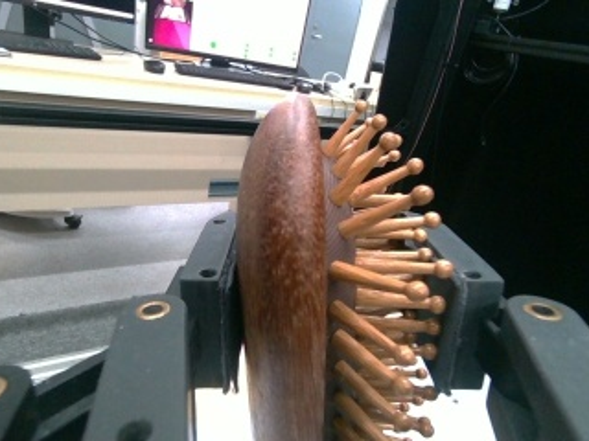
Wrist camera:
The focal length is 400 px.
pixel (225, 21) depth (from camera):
1468 mm
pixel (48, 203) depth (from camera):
1186 mm
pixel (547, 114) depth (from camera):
1133 mm
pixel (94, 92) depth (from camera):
1039 mm
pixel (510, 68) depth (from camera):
1205 mm
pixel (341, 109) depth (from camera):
1478 mm
